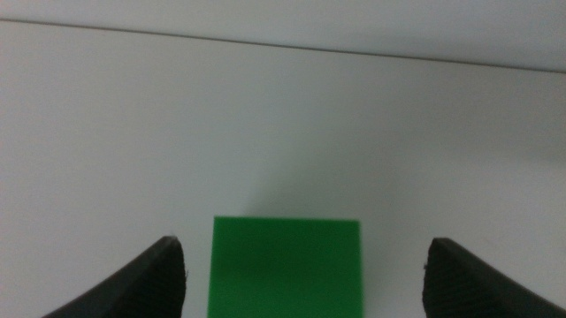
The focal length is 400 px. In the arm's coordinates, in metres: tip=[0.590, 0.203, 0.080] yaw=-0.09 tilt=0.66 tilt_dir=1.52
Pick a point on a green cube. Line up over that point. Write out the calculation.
Green cube: pixel (286, 267)
Where the gripper would land: (302, 269)
Offset right in the image ~ -0.006 m
Offset up in the image ~ 0.000 m
Image right, in the arm's axes = (cos(yaw), sin(yaw)) = (cos(-0.09), sin(-0.09)) = (0.996, -0.090)
Image up, in the arm's axes = (-sin(yaw), cos(yaw)) = (0.090, 0.996)
Move = offset right * image right + offset up * image up = -0.006 * (0.996, -0.090) + 0.000 * (0.090, 0.996) = (-0.006, 0.001) m
Goal = tip + move = (0.590, 0.203) + (-0.006, 0.001) = (0.584, 0.204) m
Length of the move = sqrt((-0.006)**2 + 0.001**2) = 0.006 m
Lined up already (within 0.02 m)? 0.006 < 0.02, so yes
